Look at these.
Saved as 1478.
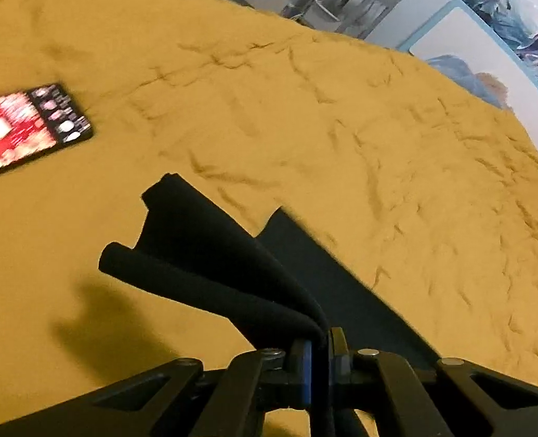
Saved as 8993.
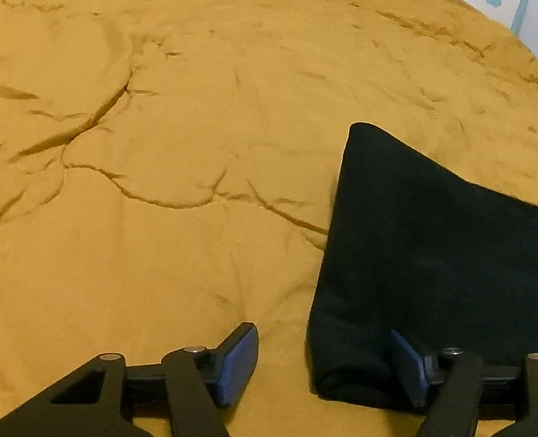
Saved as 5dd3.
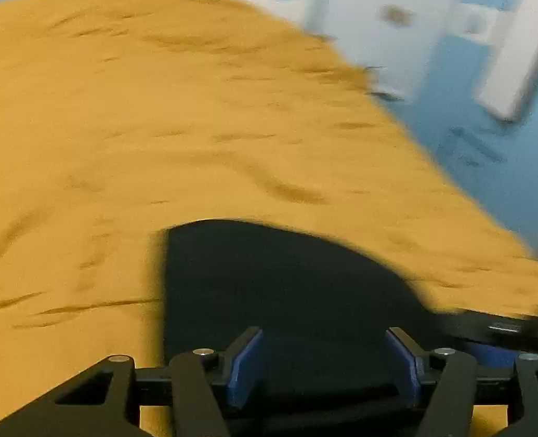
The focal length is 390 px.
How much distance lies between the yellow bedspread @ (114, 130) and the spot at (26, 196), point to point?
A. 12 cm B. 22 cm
B
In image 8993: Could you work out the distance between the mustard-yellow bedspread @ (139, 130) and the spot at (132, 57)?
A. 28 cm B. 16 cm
B
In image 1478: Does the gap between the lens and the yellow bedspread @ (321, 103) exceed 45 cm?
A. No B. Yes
B
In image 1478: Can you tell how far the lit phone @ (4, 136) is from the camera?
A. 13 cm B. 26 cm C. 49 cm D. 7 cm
B
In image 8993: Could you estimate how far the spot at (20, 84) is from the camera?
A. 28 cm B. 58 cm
A
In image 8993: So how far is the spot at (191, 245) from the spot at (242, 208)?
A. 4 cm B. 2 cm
A
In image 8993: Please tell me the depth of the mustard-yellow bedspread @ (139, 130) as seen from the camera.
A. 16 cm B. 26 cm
B
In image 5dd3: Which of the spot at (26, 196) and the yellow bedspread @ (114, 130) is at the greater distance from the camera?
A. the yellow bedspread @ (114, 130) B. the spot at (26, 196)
A
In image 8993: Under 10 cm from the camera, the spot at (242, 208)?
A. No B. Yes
A
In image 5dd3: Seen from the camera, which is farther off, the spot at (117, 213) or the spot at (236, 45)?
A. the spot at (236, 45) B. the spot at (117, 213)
A
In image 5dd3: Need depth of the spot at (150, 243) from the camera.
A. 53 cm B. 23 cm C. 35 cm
C
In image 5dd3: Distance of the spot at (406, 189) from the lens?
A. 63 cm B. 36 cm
A
